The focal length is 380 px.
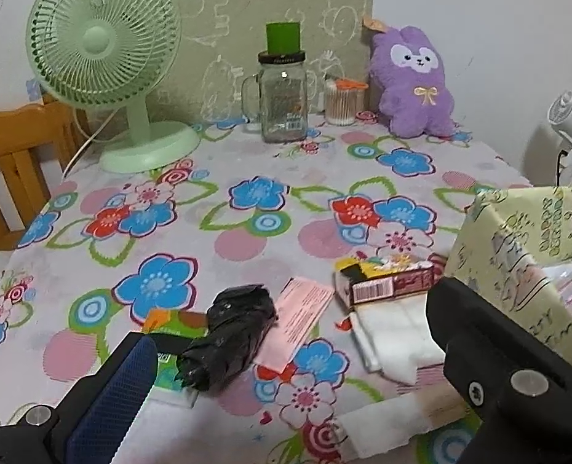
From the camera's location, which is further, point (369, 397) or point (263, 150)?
point (263, 150)

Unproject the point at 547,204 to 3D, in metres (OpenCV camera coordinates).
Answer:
(0.214, -0.023, 0.258)

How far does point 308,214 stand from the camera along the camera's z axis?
0.418 m

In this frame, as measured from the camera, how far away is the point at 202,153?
571mm

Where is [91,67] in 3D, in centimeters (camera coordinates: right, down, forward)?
(-24.6, -20.3, 39.7)

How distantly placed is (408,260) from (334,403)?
0.436 feet

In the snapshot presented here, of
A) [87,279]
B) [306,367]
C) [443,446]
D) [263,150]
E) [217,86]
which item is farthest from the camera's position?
[217,86]

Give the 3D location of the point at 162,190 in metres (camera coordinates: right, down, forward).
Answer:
(-0.164, -0.055, 0.481)

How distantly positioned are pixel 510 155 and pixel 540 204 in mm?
672

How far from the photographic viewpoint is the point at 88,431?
0.229 feet

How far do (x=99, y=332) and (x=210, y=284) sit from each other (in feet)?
0.359

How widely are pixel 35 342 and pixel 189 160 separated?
351 millimetres

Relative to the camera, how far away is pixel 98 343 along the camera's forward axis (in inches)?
11.05

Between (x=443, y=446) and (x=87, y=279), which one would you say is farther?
(x=87, y=279)

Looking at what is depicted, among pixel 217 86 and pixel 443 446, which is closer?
pixel 443 446

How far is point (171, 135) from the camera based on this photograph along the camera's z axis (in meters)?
0.582

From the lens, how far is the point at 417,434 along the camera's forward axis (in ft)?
0.688

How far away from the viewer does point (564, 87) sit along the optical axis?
70.7 centimetres

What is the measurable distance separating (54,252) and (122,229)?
0.292 feet

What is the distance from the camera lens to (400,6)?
0.595 m

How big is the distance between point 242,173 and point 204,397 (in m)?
0.328

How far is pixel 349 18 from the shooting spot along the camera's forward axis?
1.985 feet

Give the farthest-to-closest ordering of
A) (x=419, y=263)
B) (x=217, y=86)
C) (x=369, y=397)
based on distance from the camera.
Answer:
(x=217, y=86) > (x=419, y=263) > (x=369, y=397)
